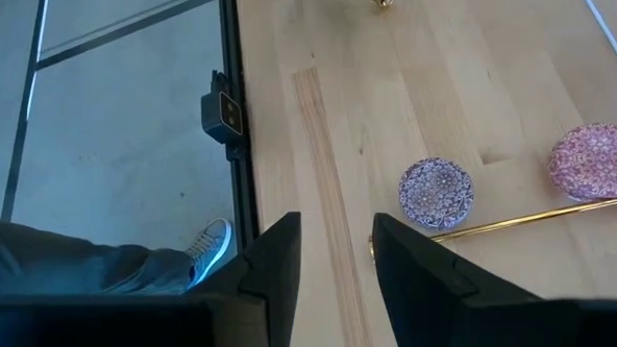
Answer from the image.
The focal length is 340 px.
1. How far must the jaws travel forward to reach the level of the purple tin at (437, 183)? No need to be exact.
About 177 millimeters
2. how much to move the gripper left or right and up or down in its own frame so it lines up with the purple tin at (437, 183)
Right 101 millimeters and down 59 millimeters
